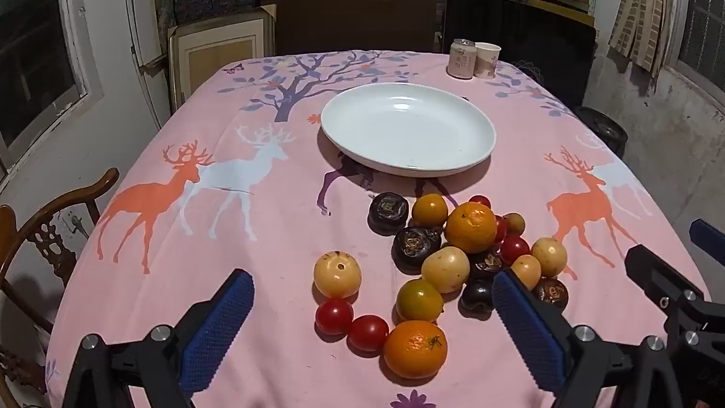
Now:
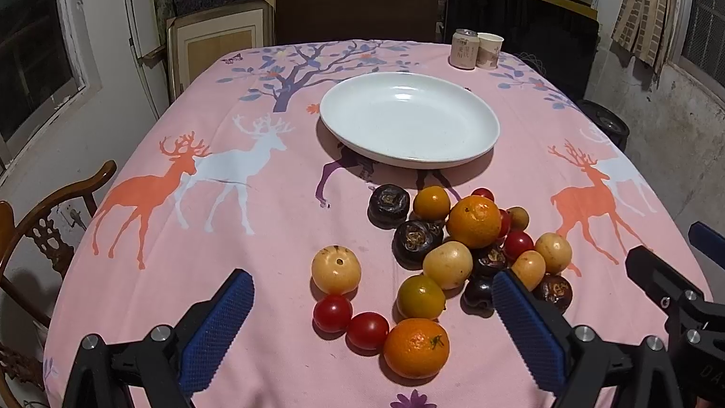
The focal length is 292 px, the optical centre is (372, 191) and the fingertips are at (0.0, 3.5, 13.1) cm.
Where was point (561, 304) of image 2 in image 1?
[558, 305]
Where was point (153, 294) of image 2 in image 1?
[157, 298]
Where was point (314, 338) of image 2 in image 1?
[316, 340]
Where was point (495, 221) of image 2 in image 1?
[491, 226]
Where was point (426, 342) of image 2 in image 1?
[424, 342]
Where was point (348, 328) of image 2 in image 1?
[349, 330]
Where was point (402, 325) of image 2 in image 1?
[401, 327]
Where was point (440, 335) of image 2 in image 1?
[438, 335]
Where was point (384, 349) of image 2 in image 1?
[383, 350]
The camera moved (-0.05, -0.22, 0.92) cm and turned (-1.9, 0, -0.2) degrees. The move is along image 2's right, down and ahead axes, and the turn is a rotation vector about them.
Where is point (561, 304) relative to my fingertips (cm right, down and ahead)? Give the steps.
Match in image 1: (558, 305)
Lens distortion: too large to triangulate
Estimated depth ≈ 20.5 cm
Right of the camera ≈ 16.7 cm
Down from the camera ≈ 10.0 cm
From the fingertips = (right, down, depth) − fingertips = (16.7, 10.0, 20.5) − (0.0, 3.5, 13.1) = (16.7, 6.5, 7.4) cm
If I closed now, would that point be between the fingertips? no
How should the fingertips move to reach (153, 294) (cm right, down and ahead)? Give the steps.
Match in image 1: (157, 298)
Lens distortion: too large to triangulate
Estimated depth ≈ 20.5 cm
Right of the camera ≈ -20.6 cm
Down from the camera ≈ 9.7 cm
From the fingertips = (right, down, depth) − fingertips = (-20.6, 9.7, 20.5) − (0.0, 3.5, 13.1) = (-20.6, 6.2, 7.4) cm
If I closed now, would that point be between the fingertips? no
